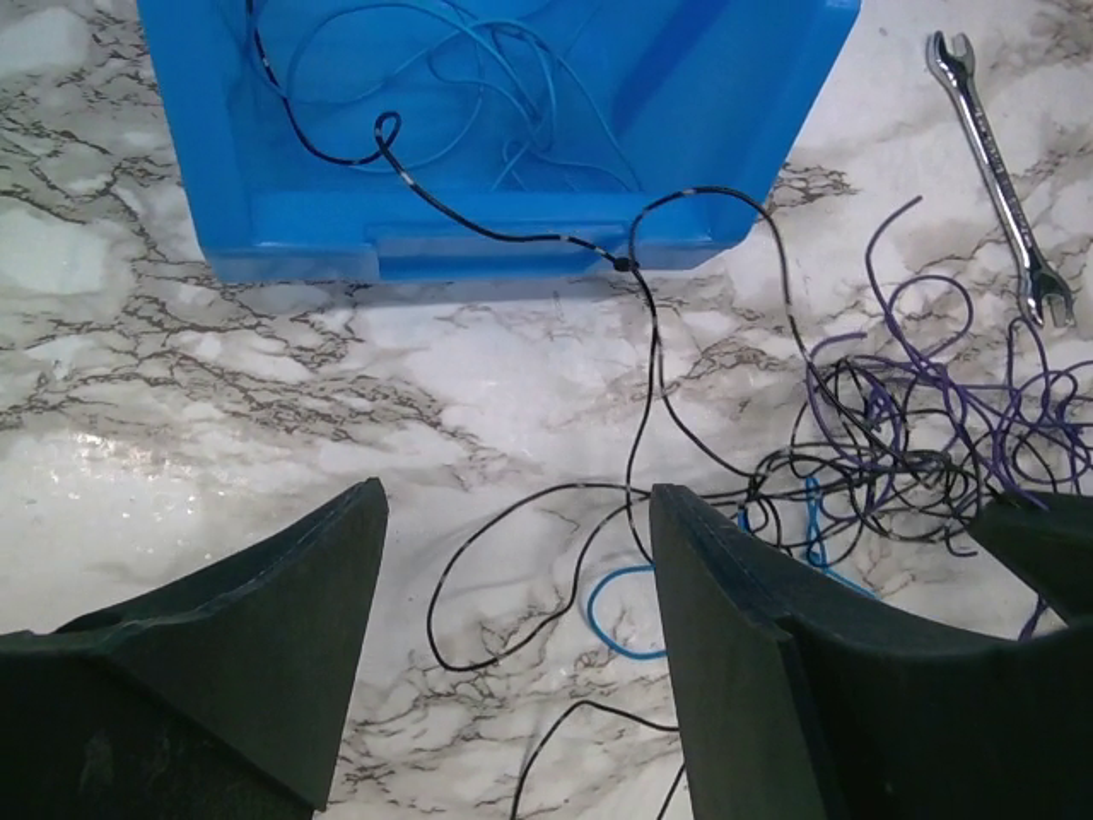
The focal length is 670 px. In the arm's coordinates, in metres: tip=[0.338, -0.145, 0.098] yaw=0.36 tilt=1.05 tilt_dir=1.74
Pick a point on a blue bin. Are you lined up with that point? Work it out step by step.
Blue bin: pixel (555, 115)
Spot straight below the gripper: (457, 506)
Offset right in the picture ~ 0.032 m
Offset up in the picture ~ 0.141 m
Picture right, in the arm's axes = (cos(yaw), sin(yaw)) = (cos(0.36), sin(0.36)) = (0.936, 0.352)
Picture up, in the arm's axes = (-sin(yaw), cos(yaw)) = (-0.352, 0.936)
Move = offset right * picture right + offset up * picture up = 0.032 * (0.936, 0.352) + 0.141 * (-0.352, 0.936) = (-0.020, 0.143) m
Target = tip + move = (0.338, -0.145) + (-0.020, 0.143) = (0.318, -0.002) m
Length of the move = sqrt((-0.020)**2 + 0.143**2) = 0.144 m
Lined up (within 0.02 m)? 0.144 >= 0.02, so no
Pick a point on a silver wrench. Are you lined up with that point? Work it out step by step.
Silver wrench: pixel (1042, 286)
Spot straight below the gripper: (457, 506)
Offset right in the picture ~ 0.277 m
Offset up in the picture ~ 0.104 m
Picture right, in the arm's axes = (cos(yaw), sin(yaw)) = (cos(0.36), sin(0.36)) = (0.936, 0.352)
Picture up, in the arm's axes = (-sin(yaw), cos(yaw)) = (-0.352, 0.936)
Move = offset right * picture right + offset up * picture up = 0.277 * (0.936, 0.352) + 0.104 * (-0.352, 0.936) = (0.223, 0.195) m
Target = tip + move = (0.338, -0.145) + (0.223, 0.195) = (0.561, 0.050) m
Length of the move = sqrt(0.223**2 + 0.195**2) = 0.296 m
Lined up (within 0.02 m)? 0.296 >= 0.02, so no
